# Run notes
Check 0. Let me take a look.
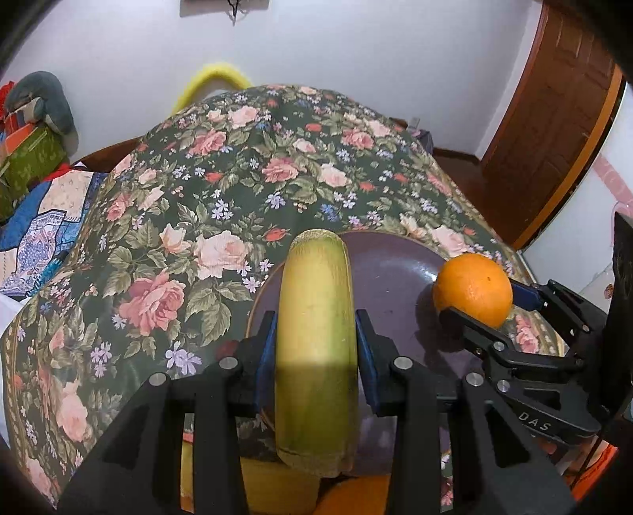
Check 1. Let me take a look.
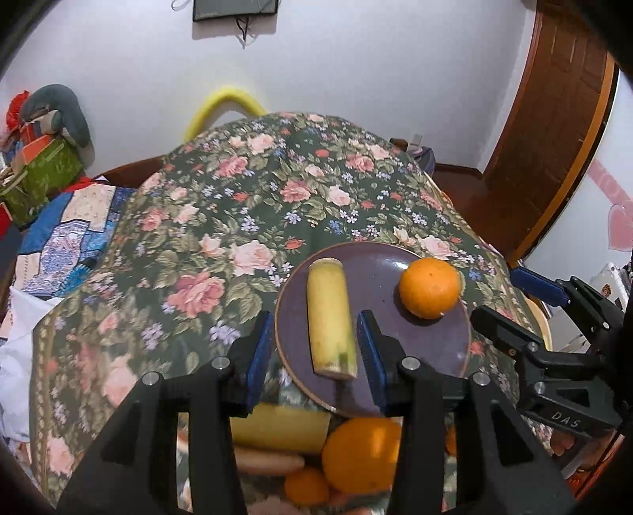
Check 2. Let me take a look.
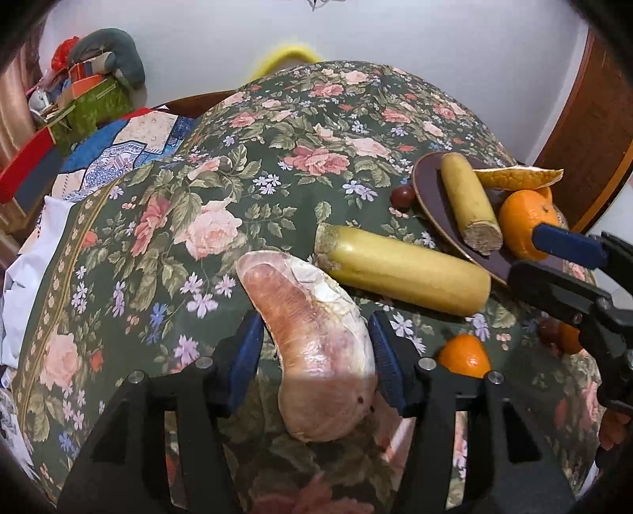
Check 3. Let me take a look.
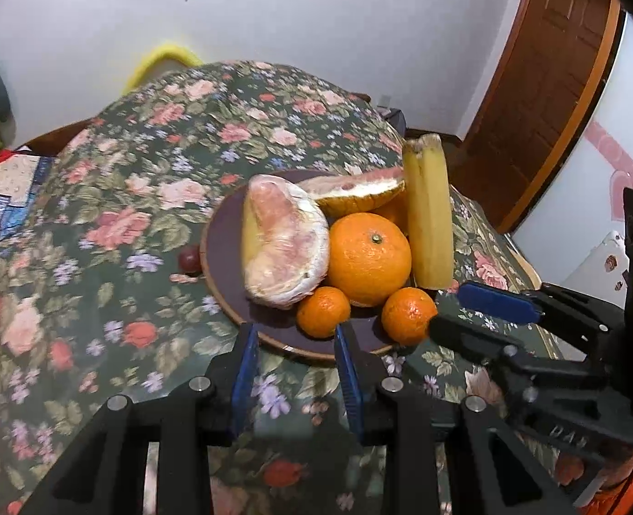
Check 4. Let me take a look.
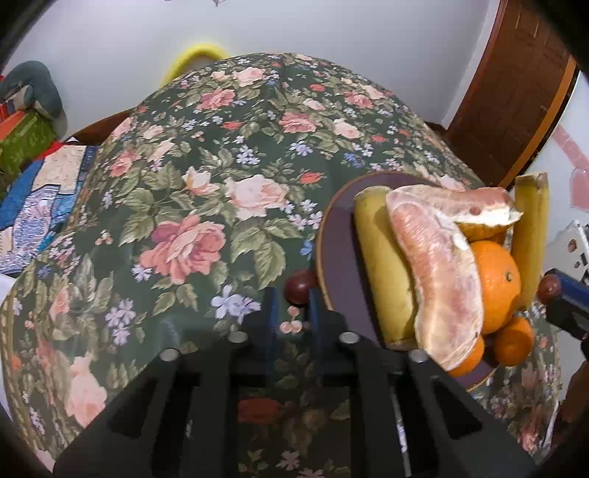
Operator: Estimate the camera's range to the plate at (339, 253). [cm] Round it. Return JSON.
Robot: {"result_cm": 14}
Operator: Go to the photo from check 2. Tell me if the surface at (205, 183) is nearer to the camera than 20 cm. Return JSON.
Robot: {"result": true}
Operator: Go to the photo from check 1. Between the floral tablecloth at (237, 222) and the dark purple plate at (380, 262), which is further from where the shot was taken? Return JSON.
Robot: {"result": "floral tablecloth"}
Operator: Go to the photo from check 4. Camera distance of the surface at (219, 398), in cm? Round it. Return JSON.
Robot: {"result_cm": 5}
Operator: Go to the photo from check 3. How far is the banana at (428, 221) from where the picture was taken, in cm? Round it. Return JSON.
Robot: {"result_cm": 18}
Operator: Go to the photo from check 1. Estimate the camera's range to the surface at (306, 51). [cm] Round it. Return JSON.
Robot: {"result_cm": 93}
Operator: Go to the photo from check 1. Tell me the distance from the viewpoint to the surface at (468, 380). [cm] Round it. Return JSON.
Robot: {"result_cm": 6}
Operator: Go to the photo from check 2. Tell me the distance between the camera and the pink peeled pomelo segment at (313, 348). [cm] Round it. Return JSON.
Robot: {"result_cm": 10}
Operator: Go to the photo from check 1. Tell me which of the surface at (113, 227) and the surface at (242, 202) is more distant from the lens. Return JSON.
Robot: {"result": "surface at (113, 227)"}
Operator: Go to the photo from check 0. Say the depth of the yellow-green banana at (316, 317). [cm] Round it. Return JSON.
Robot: {"result_cm": 10}
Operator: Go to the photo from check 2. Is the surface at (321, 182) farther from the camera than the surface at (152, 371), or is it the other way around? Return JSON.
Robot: {"result": "surface at (321, 182)"}
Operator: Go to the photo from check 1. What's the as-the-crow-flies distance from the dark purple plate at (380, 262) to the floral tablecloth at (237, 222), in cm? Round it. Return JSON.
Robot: {"result_cm": 19}
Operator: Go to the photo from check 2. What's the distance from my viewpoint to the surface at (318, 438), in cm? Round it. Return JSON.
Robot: {"result_cm": 8}
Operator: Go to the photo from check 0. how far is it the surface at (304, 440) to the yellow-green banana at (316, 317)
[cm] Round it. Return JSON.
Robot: {"result_cm": 5}
